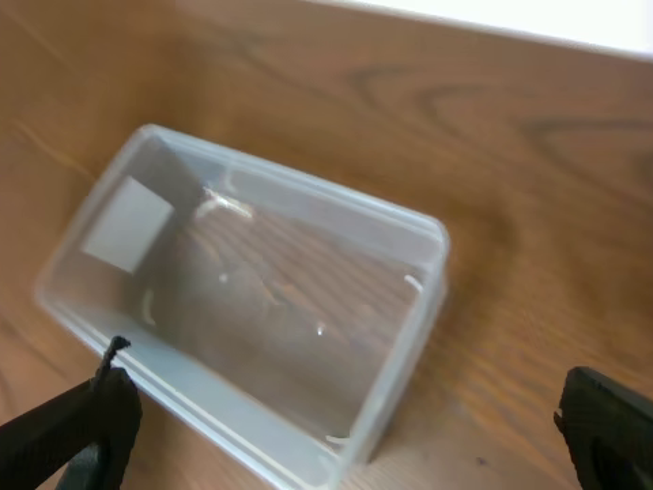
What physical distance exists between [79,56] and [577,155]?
0.74 m

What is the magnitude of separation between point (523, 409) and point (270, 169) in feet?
0.83

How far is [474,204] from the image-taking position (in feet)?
1.24

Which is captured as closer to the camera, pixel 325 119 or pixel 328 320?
pixel 328 320

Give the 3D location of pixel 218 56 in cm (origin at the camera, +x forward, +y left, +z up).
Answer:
(58.2, 14.1, 24.7)

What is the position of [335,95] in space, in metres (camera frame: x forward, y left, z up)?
(0.481, -0.010, 0.163)

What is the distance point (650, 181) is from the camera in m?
0.33

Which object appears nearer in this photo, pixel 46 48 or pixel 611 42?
pixel 611 42

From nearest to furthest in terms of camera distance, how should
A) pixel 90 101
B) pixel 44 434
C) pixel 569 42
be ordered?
1. pixel 44 434
2. pixel 569 42
3. pixel 90 101

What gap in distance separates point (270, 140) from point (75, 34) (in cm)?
49.7

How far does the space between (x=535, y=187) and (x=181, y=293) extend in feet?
1.15

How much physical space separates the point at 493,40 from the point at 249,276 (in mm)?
338

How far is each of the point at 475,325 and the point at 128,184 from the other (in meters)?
0.33

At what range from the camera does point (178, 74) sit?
60.0cm

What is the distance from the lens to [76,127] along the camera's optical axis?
63.8 centimetres

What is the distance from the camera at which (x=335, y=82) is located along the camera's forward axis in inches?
19.22

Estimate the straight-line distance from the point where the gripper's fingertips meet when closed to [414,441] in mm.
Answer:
262

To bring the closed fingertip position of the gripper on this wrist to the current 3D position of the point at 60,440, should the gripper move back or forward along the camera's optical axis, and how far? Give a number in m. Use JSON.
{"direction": "back", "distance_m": 0.021}

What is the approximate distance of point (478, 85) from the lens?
41.9 cm

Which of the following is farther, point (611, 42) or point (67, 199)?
point (67, 199)

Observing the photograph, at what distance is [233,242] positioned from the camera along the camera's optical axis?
45.5cm

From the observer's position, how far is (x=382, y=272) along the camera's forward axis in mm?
384

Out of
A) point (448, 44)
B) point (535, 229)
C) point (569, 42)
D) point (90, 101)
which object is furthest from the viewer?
point (90, 101)

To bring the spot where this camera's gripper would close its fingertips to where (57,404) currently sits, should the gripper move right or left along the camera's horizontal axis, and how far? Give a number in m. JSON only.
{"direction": "left", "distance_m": 0.050}

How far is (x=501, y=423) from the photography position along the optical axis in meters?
0.31

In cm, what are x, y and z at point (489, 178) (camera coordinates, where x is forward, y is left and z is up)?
(38.0, -14.3, 5.8)

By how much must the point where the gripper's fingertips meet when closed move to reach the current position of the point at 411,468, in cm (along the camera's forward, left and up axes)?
(22.3, -5.8, -12.9)
